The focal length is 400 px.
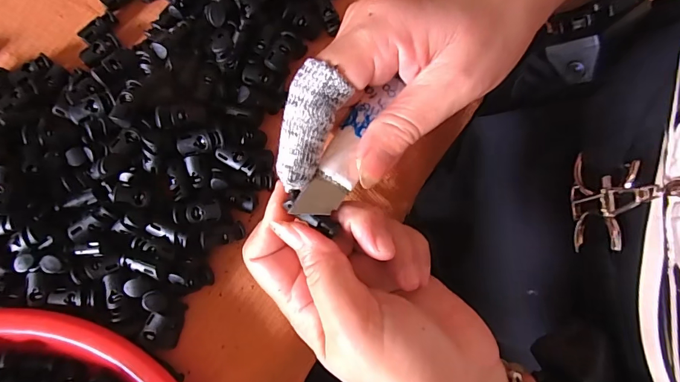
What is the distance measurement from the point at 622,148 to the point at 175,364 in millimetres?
280

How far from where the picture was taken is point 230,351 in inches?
9.29

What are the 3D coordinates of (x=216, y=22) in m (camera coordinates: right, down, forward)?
(-0.077, -0.105, 0.248)

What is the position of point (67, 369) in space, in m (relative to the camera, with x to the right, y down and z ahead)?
(-0.155, 0.101, 0.215)

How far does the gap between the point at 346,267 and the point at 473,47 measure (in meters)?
0.102

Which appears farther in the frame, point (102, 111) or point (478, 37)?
point (102, 111)

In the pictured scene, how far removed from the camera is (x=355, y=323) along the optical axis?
0.155 metres

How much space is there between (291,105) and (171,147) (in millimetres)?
104

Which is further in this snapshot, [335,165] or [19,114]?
[19,114]

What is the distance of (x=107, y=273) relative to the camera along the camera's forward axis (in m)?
0.223

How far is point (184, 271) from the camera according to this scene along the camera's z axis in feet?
0.756

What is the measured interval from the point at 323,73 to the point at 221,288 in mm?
151

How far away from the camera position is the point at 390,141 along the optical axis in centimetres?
17.4

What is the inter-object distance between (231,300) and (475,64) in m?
0.185

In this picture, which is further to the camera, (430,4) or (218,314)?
(218,314)

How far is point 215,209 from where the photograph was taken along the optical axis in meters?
0.233

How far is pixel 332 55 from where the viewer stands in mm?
161

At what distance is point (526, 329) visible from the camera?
258 millimetres

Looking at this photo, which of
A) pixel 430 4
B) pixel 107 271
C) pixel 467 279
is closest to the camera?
pixel 430 4

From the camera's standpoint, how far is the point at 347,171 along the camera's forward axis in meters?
0.178

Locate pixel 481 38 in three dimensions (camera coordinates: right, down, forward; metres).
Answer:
(0.055, -0.060, 0.164)

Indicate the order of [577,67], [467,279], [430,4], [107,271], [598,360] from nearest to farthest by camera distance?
[430,4], [598,360], [107,271], [577,67], [467,279]
